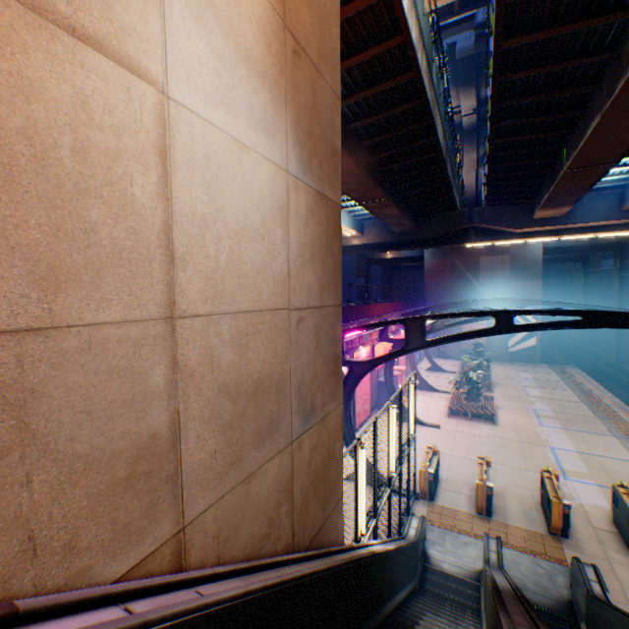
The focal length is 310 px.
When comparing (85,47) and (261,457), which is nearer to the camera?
(85,47)

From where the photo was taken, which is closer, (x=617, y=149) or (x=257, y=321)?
(x=257, y=321)

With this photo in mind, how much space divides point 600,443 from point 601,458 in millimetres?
1863

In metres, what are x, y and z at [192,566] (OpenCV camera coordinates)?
(-0.91, 1.88, 2.35)

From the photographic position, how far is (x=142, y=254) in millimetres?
1970

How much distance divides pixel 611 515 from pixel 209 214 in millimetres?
15475

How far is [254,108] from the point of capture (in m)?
2.90

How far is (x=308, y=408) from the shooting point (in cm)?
392

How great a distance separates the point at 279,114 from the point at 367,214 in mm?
28169

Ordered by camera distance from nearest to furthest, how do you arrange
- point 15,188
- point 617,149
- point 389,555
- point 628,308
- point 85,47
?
point 15,188, point 85,47, point 389,555, point 617,149, point 628,308

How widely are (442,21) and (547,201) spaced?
18.4m

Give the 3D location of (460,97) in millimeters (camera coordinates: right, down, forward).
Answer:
(15720, -23342, 33875)

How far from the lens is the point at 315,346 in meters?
4.08

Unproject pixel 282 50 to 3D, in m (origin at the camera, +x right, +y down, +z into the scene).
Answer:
(-0.33, -2.76, 3.29)

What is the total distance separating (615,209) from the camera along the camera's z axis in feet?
77.3

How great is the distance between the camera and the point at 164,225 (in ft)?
6.89

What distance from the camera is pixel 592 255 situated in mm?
45906

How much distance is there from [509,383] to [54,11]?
3190cm

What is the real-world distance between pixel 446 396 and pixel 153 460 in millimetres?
24825

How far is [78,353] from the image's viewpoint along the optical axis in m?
1.66

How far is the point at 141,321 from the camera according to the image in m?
1.97

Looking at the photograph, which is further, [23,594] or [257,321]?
[257,321]

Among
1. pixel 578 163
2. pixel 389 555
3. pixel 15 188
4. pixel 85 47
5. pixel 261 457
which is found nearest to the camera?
pixel 15 188
